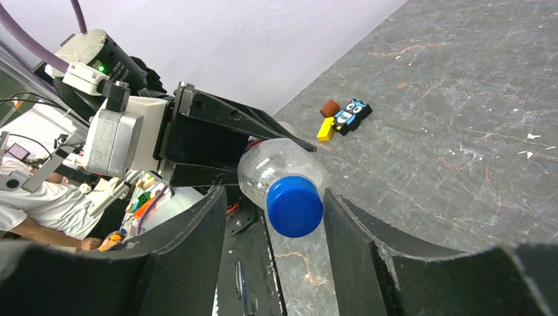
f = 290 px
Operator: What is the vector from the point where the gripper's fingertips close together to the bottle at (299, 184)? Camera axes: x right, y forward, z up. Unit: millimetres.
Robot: (13, 2, 3)
